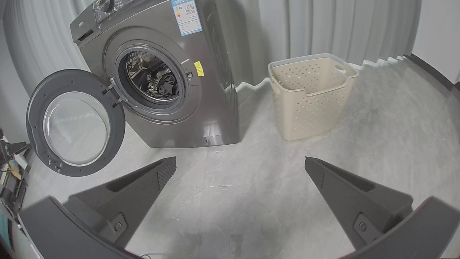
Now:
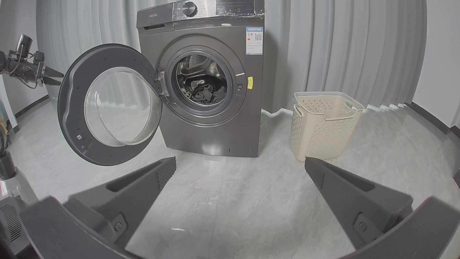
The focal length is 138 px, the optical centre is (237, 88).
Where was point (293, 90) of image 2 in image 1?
[273, 57]
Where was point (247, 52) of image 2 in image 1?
[183, 32]
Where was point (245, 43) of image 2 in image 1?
[176, 21]
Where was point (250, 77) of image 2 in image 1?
[197, 62]
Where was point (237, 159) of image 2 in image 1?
[219, 148]
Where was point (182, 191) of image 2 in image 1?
[168, 191]
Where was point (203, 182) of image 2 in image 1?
[186, 178]
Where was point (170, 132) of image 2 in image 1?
[146, 134]
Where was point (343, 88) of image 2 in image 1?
[334, 44]
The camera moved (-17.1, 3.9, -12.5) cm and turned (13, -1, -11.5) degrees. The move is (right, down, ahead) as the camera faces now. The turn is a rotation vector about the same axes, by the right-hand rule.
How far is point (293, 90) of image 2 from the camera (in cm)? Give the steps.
Match in image 1: (273, 57)
Lens distortion: small
With the camera's turn undone = (273, 57) rotated by (-13, 1, 11.5) degrees = (277, 96)
Shift in x = 277 - 293 = -16 px
Pixels from centre = 277 - 237 = 40 px
Depth = (focal length * move right - pixels from centre * move ahead) / shift = (138 * (-17.1) - 40 * (-12.5)) / (-16) = (-2359.8 - (-500)) / (-16) = -1859.8 / (-16) = 116.2 cm
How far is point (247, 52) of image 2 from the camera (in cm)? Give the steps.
Match in image 1: (183, 32)
Lens distortion: too large to triangulate
Depth: about 54.8 cm
